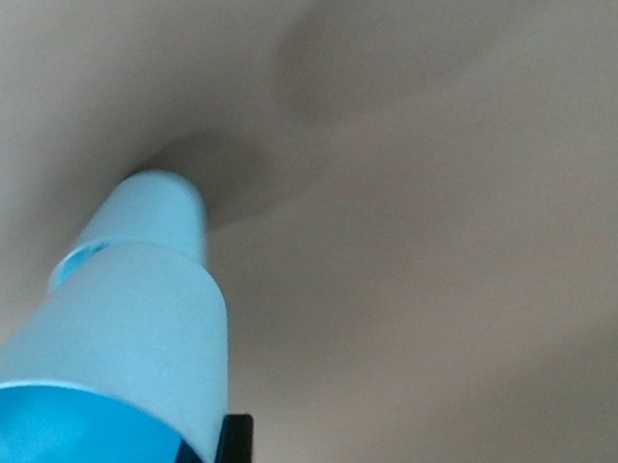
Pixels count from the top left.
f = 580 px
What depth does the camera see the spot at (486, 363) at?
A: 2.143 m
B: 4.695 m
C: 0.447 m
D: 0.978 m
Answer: C
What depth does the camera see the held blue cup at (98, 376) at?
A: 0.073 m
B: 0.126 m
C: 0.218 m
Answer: B
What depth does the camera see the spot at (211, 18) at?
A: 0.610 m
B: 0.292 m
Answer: B
